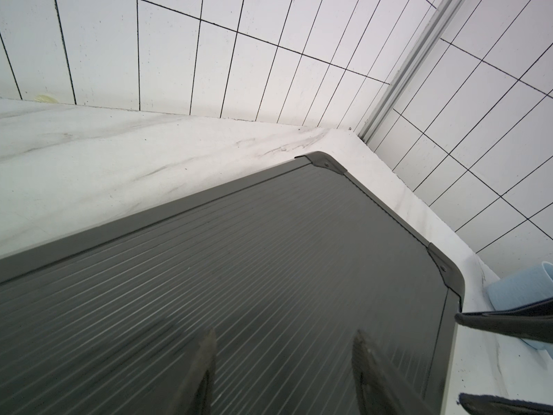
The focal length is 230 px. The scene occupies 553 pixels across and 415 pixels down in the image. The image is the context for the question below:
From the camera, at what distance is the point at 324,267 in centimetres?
27.4

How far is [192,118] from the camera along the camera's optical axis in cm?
40.0

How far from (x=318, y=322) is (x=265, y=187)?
0.593 feet

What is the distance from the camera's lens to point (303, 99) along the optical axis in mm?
519

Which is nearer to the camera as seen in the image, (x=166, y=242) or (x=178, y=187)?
(x=166, y=242)

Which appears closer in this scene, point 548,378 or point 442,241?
point 548,378

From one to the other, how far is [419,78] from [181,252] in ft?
2.228

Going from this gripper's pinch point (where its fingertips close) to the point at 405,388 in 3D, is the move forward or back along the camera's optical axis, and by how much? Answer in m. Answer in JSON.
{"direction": "back", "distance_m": 0.026}

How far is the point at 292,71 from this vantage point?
460mm

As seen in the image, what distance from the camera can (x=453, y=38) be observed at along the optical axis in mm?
534

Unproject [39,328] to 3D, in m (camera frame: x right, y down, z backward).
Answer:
(-0.155, 0.073, -0.149)

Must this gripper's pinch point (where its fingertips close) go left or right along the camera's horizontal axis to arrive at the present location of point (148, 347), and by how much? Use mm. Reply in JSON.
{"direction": "left", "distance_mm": 91}

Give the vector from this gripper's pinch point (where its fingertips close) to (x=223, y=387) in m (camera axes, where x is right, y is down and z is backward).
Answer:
(-0.037, 0.070, -0.071)

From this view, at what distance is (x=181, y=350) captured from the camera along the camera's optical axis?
86mm

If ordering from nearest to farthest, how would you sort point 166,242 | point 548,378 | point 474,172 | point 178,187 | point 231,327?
1. point 231,327
2. point 166,242
3. point 178,187
4. point 548,378
5. point 474,172

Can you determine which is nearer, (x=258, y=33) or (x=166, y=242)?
(x=166, y=242)

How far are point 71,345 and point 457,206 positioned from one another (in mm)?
699

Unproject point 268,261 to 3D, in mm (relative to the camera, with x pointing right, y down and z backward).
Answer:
(-9, 55, -249)

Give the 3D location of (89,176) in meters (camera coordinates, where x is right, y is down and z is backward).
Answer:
(-0.202, -0.031, -0.248)

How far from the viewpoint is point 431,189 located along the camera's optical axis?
0.595 m

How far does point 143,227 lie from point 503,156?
67.0 centimetres

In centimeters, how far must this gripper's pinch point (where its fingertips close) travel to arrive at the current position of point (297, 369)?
12.7

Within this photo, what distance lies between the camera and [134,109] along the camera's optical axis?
357mm

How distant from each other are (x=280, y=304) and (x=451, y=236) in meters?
0.458

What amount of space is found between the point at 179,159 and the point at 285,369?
26.7 cm

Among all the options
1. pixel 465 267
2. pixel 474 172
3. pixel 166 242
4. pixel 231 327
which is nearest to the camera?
pixel 231 327

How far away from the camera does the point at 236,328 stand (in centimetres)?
19.5
